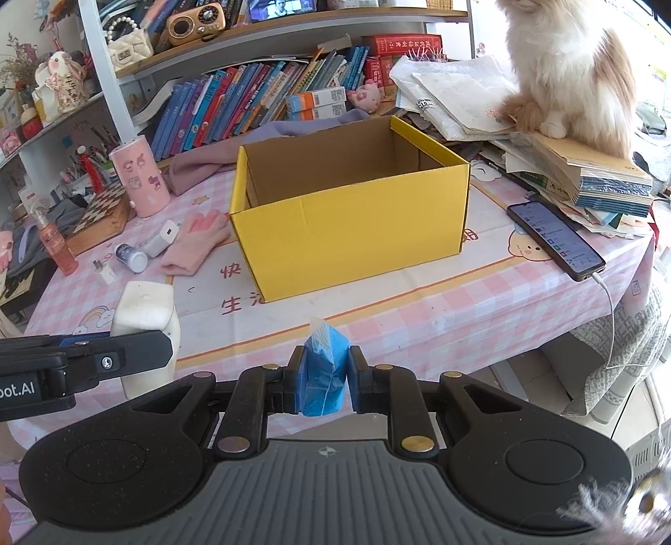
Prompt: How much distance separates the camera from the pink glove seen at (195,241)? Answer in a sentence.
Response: The distance from the camera to the pink glove seen at (195,241) comes out to 43.7 centimeters.

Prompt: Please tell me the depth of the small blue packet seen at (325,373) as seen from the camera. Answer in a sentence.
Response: The estimated depth of the small blue packet seen at (325,373) from the camera is 12.1 centimeters.

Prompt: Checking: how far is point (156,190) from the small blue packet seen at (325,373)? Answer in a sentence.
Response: The small blue packet seen at (325,373) lies at a distance from point (156,190) of about 60.5 centimeters.

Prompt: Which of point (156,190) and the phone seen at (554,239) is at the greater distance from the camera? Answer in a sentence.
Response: Of the pair point (156,190) and the phone seen at (554,239), the one farther out is point (156,190).

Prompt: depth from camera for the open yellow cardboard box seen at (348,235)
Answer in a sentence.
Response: Along the camera's viewing axis, the open yellow cardboard box seen at (348,235) is 30.3 centimeters out.

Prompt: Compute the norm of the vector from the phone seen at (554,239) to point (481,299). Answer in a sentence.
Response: Measured in 3D, the distance from the phone seen at (554,239) to point (481,299) is 15.9 centimeters.

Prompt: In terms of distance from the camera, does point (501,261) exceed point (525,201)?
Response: No.

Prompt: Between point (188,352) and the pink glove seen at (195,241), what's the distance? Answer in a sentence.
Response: The distance separating point (188,352) and the pink glove seen at (195,241) is roughly 19.2 centimeters.

